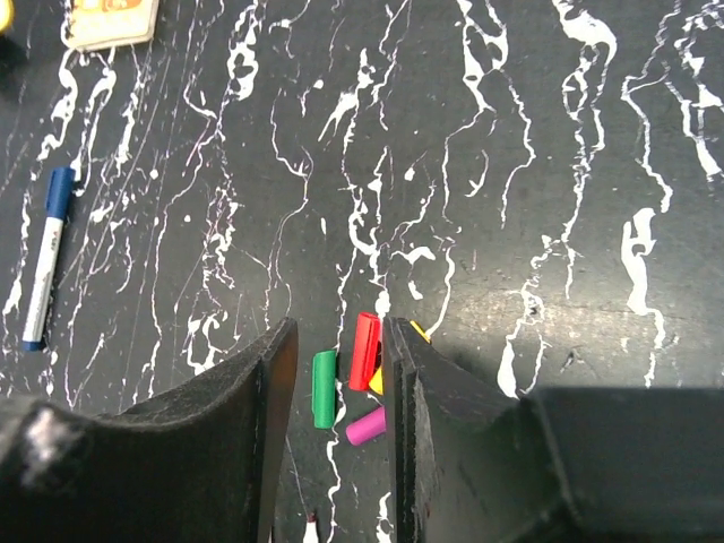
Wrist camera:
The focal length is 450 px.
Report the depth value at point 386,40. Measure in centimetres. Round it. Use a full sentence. Point 386,40 is at a depth of 28 cm.
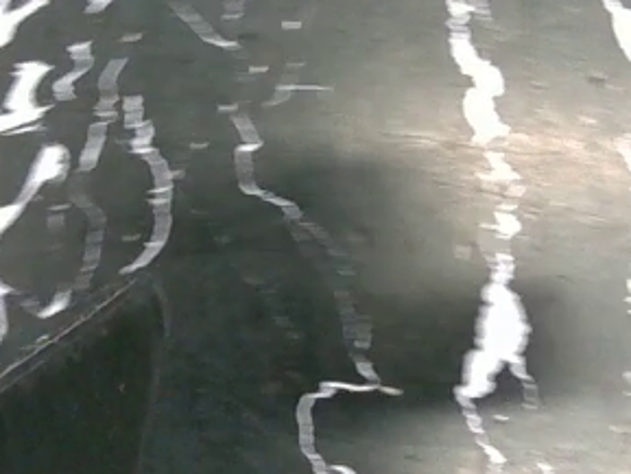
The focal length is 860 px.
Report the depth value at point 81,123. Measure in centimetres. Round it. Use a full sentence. Point 81,123 is at a depth of 20 cm.
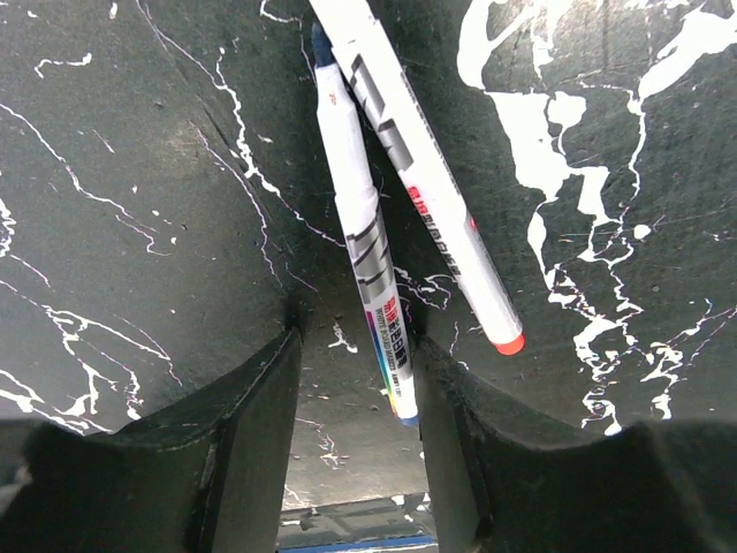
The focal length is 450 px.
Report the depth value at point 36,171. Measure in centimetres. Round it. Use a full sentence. Point 36,171 is at a depth of 11 cm.
